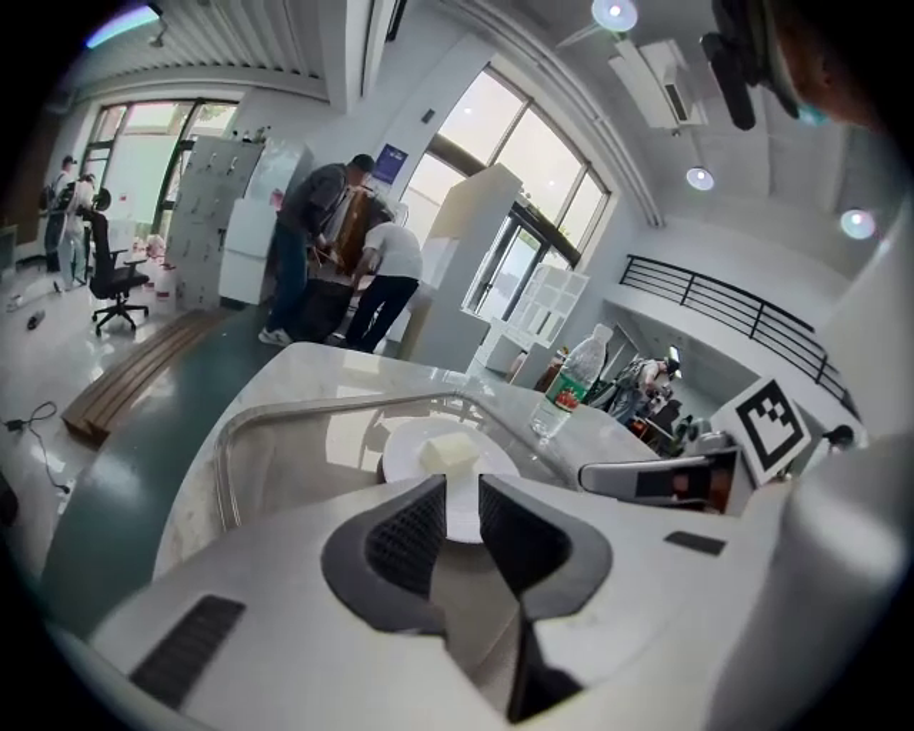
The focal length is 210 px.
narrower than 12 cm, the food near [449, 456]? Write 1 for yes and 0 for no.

1

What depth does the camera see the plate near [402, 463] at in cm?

19.0

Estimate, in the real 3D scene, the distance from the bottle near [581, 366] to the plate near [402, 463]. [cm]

32.7

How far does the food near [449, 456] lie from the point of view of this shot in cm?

19.8

